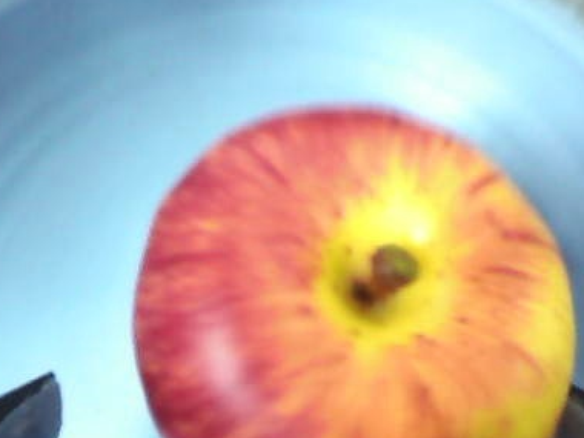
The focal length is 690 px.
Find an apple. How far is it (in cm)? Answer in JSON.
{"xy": [343, 325], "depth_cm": 9.5}
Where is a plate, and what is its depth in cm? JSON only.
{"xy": [36, 123], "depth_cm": 18.1}
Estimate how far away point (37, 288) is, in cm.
17.2
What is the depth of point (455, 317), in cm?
9.6
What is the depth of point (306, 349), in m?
0.09
